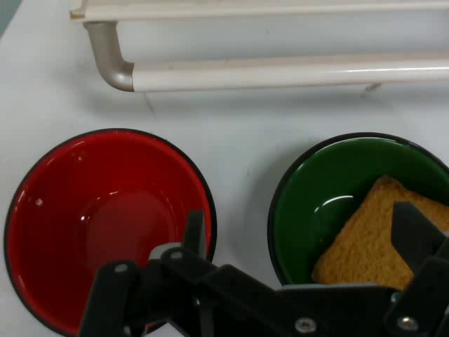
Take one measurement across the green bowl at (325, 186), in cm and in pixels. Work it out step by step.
Actual size: about 13.1 cm
Edges: (268, 241), (424, 149)
Apparent size = sqrt((424 - 268)^2 + (241 - 149)^2) = 181 px
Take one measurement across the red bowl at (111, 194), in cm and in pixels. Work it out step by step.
Actual size: about 14.6 cm
Edges: (8, 272), (196, 167)
Apparent size = sqrt((196 - 8)^2 + (272 - 167)^2) = 215 px
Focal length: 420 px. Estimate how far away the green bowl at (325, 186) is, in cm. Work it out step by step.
Distance from the camera = focal length * actual size / apparent size = 420 * 13.1 / 181 = 30.4 cm
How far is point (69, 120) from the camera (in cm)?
38.7
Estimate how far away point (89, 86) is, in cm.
39.5
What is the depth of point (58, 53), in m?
0.405
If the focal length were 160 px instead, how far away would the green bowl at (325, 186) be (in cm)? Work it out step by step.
Distance from the camera = focal length * actual size / apparent size = 160 * 13.1 / 181 = 11.6 cm
